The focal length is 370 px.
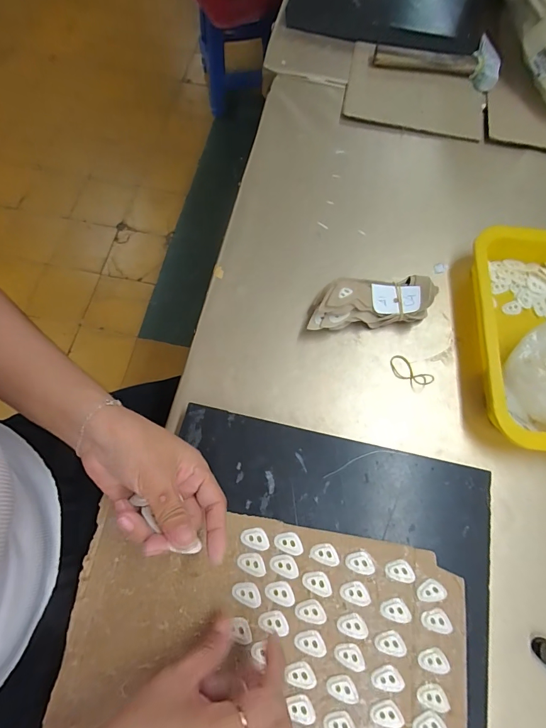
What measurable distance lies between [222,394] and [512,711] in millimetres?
376

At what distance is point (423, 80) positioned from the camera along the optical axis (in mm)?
561

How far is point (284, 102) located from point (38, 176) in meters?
1.291

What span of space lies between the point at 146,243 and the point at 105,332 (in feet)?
1.156

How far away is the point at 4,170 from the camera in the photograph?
56.06 inches

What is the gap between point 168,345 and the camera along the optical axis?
1.180 metres

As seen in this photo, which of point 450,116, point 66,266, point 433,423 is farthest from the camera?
point 66,266

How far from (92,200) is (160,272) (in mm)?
430

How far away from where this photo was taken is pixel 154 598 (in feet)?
1.013

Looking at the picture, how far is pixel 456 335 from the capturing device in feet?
1.391

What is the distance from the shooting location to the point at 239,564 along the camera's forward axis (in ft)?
1.037

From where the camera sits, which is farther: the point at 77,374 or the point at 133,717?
the point at 77,374

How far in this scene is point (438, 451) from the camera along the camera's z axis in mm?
375

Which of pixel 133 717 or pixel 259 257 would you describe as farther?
pixel 259 257

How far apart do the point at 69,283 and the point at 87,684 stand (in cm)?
121.3

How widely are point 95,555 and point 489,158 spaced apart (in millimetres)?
681

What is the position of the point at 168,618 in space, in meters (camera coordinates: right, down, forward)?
(-0.087, 0.212, 0.303)

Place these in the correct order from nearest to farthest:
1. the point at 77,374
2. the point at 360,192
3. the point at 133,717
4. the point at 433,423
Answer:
1. the point at 133,717
2. the point at 77,374
3. the point at 433,423
4. the point at 360,192

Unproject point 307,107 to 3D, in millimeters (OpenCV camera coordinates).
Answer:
(51, -376, 535)

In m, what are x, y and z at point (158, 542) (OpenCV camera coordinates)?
(-0.079, 0.124, 0.253)

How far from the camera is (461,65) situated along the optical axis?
1.806 ft

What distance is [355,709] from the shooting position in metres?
0.283

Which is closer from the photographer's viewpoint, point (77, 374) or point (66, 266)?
point (77, 374)
